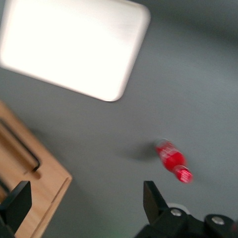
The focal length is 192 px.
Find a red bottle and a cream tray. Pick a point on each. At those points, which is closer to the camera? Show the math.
Red bottle: at (173, 160), depth ≈ 44.3 cm
Cream tray: at (72, 44), depth ≈ 54.0 cm
Compare the depths: 44.3 < 54.0
Closer: red bottle
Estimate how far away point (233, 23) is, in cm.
48.9
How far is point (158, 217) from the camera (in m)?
0.09
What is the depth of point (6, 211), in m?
0.10
